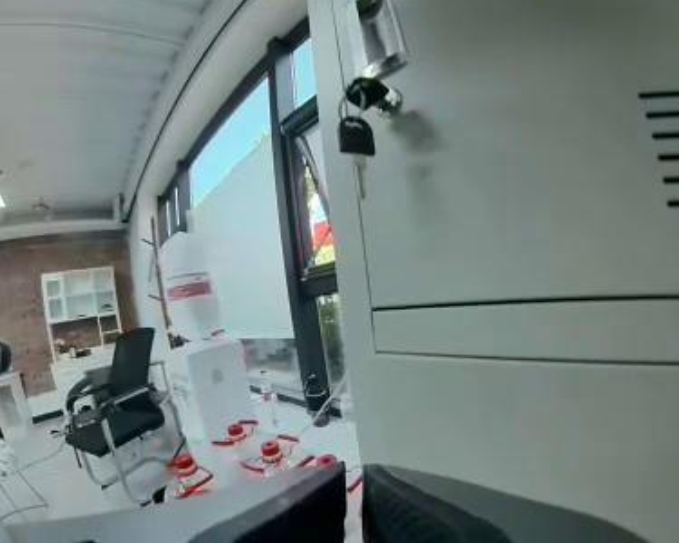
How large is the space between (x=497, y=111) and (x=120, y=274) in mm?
4885

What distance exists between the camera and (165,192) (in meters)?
3.27

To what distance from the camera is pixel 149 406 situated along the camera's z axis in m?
1.40

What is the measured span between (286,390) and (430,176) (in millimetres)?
1718

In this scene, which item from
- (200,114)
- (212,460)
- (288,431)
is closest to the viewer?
(212,460)

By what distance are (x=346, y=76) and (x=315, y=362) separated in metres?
1.34

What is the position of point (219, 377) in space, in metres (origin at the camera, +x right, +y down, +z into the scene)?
(-0.555, 0.466, 1.131)

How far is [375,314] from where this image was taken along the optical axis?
8.01 inches

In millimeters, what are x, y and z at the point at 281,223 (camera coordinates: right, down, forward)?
(-301, -254, 1437)

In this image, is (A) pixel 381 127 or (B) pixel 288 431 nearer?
(A) pixel 381 127

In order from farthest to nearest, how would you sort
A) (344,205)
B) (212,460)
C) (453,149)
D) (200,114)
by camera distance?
(200,114), (212,460), (344,205), (453,149)

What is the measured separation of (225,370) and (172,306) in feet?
1.25

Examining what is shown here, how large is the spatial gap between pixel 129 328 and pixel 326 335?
378.2cm

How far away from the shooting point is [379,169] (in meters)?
0.20

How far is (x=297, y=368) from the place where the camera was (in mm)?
1643

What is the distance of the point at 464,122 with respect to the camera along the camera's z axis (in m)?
0.15

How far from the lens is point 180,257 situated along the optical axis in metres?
1.17

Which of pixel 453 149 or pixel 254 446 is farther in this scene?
pixel 254 446

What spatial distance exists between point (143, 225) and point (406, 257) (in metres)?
3.96

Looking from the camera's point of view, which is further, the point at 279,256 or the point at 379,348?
the point at 279,256

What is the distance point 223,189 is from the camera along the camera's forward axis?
2.09 meters

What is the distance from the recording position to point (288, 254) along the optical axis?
140.8 cm

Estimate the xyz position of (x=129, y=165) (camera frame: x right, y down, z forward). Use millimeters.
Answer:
(-2595, -1426, 2979)
